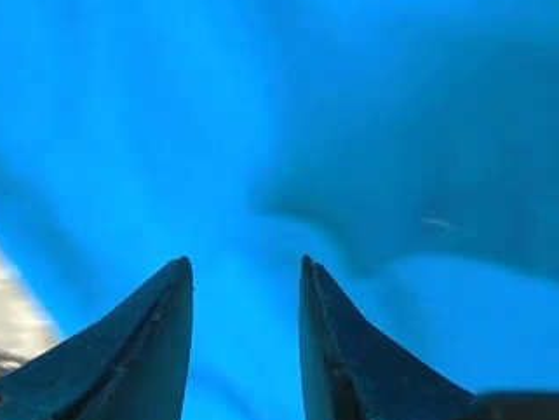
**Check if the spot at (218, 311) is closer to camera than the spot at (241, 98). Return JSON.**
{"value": false}

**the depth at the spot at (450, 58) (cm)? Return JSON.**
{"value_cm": 13.2}

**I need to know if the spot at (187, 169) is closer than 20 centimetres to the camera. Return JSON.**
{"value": true}

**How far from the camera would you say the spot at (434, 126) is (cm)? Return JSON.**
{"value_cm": 14.2}

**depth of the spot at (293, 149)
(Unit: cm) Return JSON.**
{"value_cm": 15.5}

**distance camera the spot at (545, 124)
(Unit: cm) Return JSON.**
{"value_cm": 13.6}

